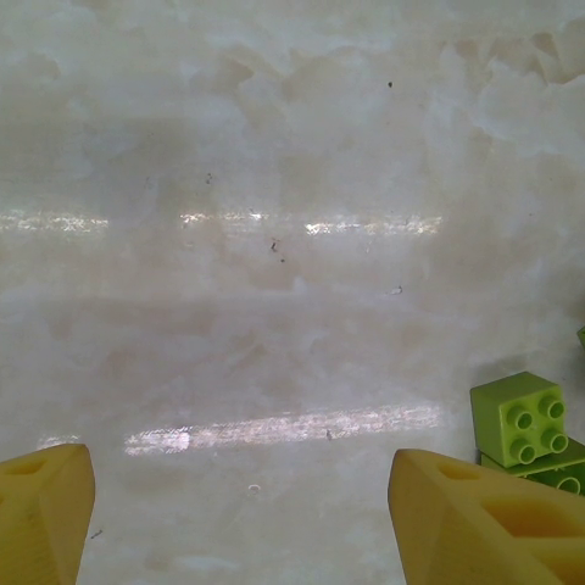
Input: Would the gripper still be short of the lego at 518,408 after advancing 60 millimetres in the direction it points? Answer yes or no.
Output: Yes
Input: In which direction and by how much should the end effector translate sideways to align with the lego at 518,408?
Output: Right: 120 millimetres
